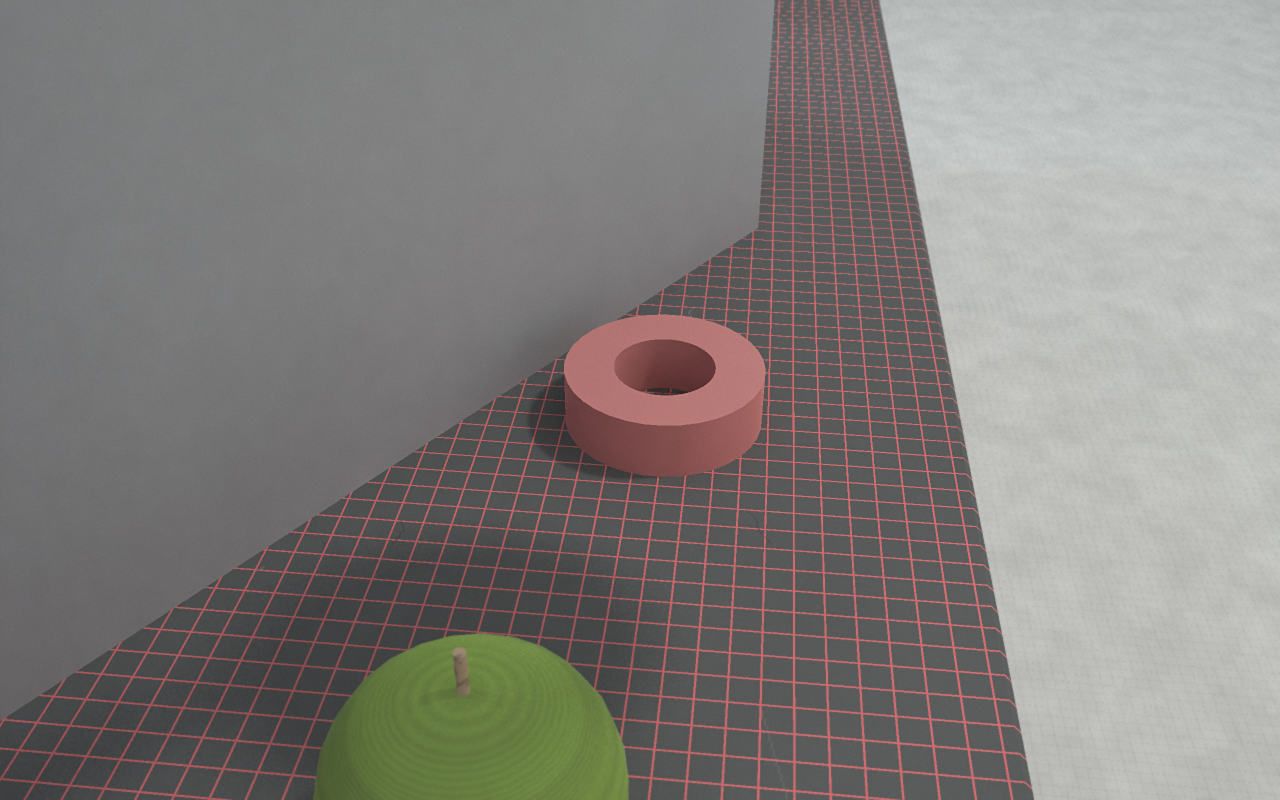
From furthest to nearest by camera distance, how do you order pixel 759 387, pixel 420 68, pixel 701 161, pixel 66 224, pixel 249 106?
pixel 701 161 → pixel 759 387 → pixel 420 68 → pixel 249 106 → pixel 66 224

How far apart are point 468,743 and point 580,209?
222 millimetres

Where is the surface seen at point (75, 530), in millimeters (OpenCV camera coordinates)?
(-132, 31, 288)

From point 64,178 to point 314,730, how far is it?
13.5 centimetres

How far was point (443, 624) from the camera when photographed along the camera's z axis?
0.318 m

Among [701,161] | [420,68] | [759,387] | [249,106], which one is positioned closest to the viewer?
[249,106]

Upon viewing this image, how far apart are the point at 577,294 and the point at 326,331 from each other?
0.110 meters

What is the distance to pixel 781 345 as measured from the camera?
1.411 ft

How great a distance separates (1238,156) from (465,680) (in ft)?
7.657

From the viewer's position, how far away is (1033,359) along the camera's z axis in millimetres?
1653

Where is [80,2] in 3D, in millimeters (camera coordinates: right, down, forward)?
(-111, -79, 243)

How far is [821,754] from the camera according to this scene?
285 mm

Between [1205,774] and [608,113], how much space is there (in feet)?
3.176

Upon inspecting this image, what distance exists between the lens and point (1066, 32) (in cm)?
277.4

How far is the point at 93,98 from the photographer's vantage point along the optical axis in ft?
0.830

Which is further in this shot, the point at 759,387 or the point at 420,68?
the point at 759,387

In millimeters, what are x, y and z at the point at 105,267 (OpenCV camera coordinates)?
(-117, -29, 269)

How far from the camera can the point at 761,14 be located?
17.61 inches

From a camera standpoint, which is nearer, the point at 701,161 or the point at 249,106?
the point at 249,106

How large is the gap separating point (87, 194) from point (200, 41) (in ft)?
0.136

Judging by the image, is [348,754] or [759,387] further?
[759,387]

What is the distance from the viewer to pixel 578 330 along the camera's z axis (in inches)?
16.77

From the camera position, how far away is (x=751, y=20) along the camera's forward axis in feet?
1.454
